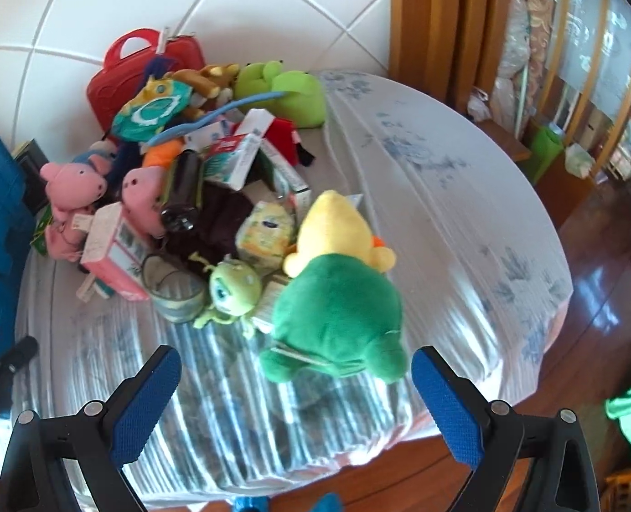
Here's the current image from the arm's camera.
Of the surface at (300,91) and the surface at (122,129), the one sitting further away is the surface at (300,91).
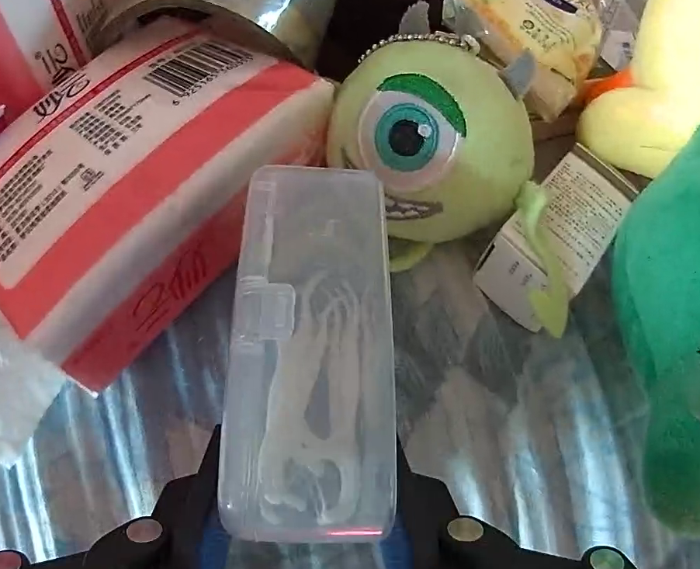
Of the surface at (456,531) and the surface at (299,304), the one sitting further away is the surface at (299,304).
